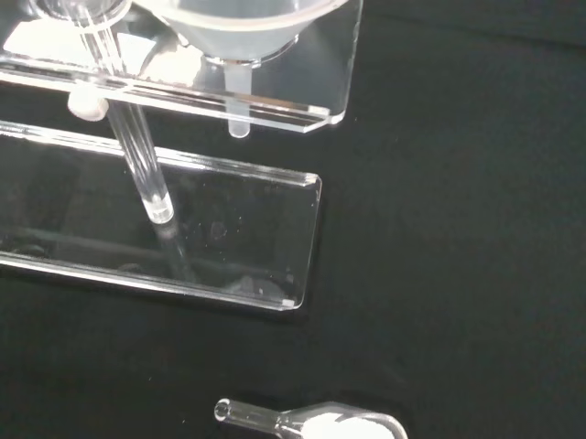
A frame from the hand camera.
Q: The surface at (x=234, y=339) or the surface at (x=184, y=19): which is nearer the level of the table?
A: The surface at (x=234, y=339).
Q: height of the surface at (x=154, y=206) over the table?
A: 0.026 m.
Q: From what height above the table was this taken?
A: 0.336 m.
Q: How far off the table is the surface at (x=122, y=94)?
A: 0.178 m.
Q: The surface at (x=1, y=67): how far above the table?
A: 0.183 m.
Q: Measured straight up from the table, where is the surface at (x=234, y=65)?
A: 0.185 m.
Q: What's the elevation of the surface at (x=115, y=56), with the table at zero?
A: 0.183 m.
